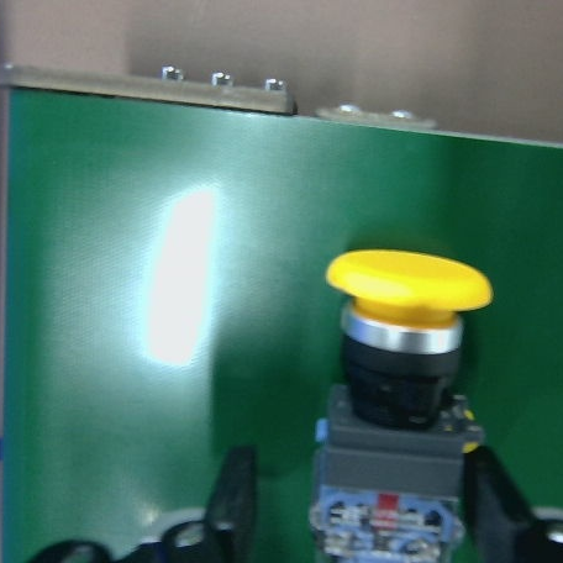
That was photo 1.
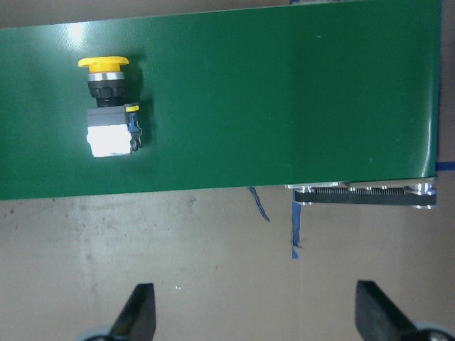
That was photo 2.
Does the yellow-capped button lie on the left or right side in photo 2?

Left.

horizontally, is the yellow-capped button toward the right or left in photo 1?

Right.

